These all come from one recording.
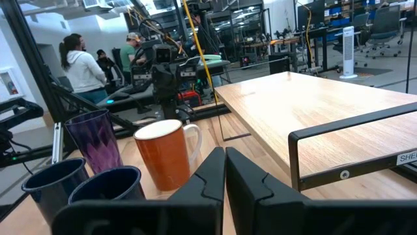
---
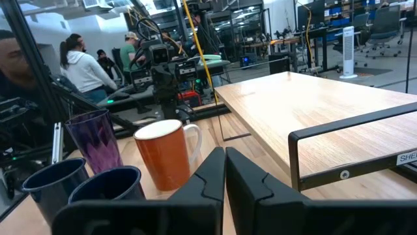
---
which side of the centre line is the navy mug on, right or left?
left
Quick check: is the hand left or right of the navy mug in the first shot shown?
right
